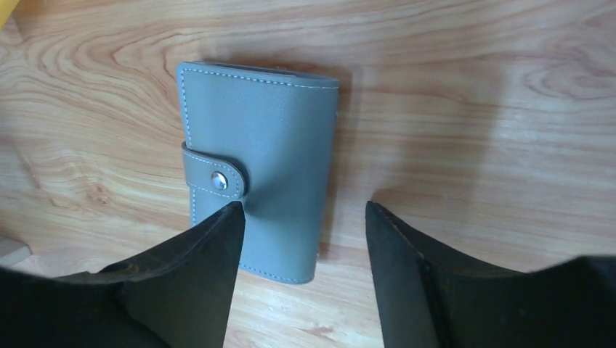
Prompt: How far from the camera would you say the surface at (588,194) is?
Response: Roughly 11.3 centimeters.

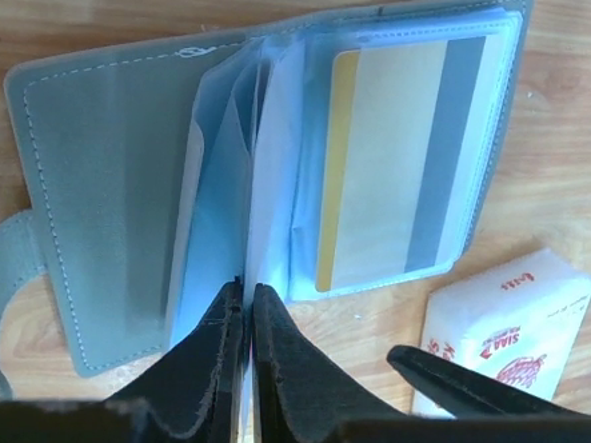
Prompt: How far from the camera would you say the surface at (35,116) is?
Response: Roughly 13.6 centimeters.

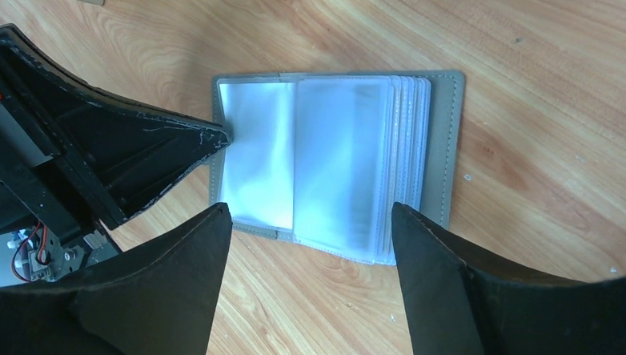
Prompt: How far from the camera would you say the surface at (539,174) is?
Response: Roughly 15.4 centimeters.

